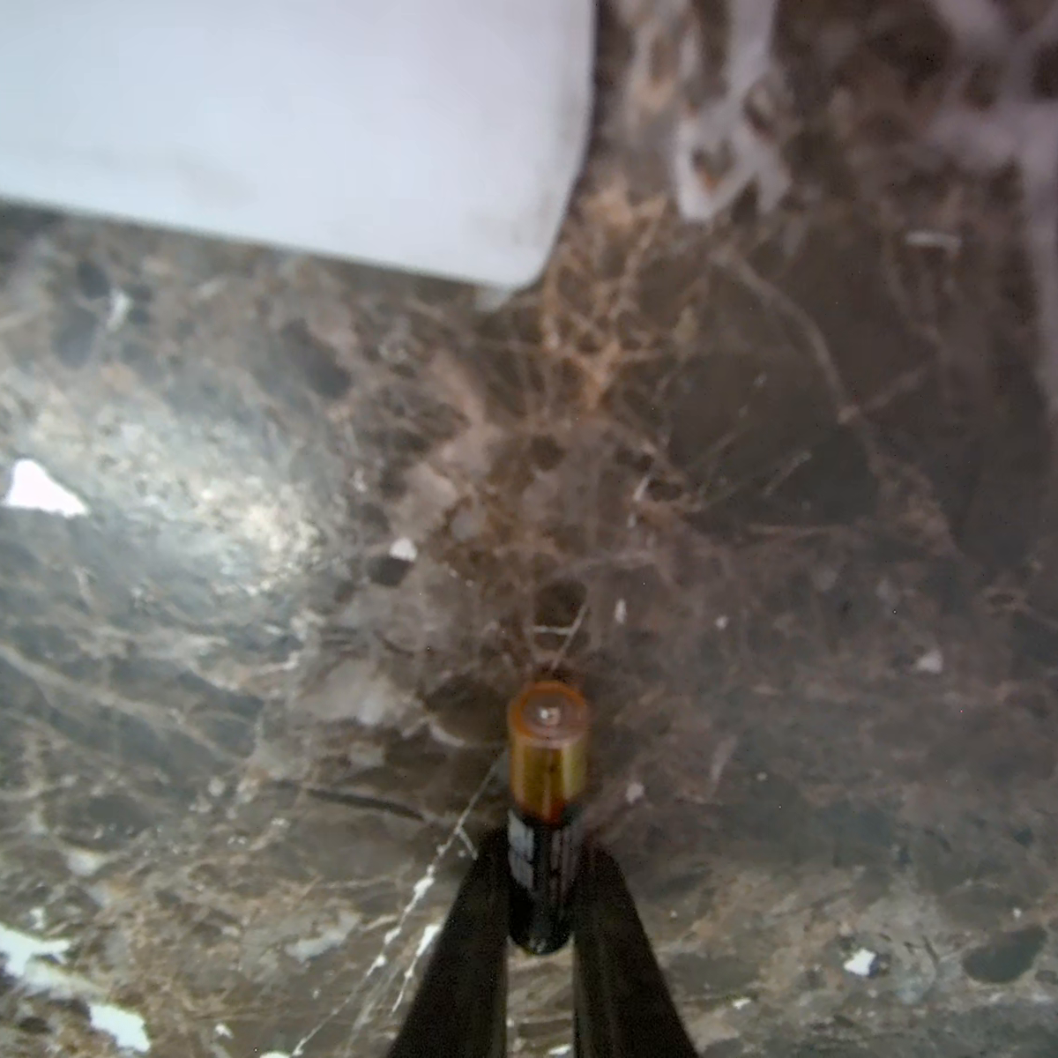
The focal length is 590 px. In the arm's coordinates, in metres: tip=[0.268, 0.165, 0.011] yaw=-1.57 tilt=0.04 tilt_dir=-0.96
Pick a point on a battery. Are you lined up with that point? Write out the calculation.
Battery: at (551, 711)
Going straight down, the gripper lands at: (528, 888)
Offset right in the picture ≈ 0.003 m
Offset up in the picture ≈ 0.035 m
Picture right, in the arm's axes = (cos(yaw), sin(yaw)) = (cos(-1.57), sin(-1.57)) = (0.001, -1.000)
Picture up, in the arm's axes = (-sin(yaw), cos(yaw)) = (1.000, 0.001)
Move = offset right × picture right + offset up × picture up = 0.003 × (0.001, -1.000) + 0.035 × (1.000, 0.001) = (0.035, -0.003) m
Goal = tip + move = (0.268, 0.165) + (0.035, -0.003) = (0.303, 0.162) m
Distance to move = √(0.035² + (-0.003)²) = 0.035 m
Lined up (within 0.02 m)? 0.035 ≥ 0.02, so no
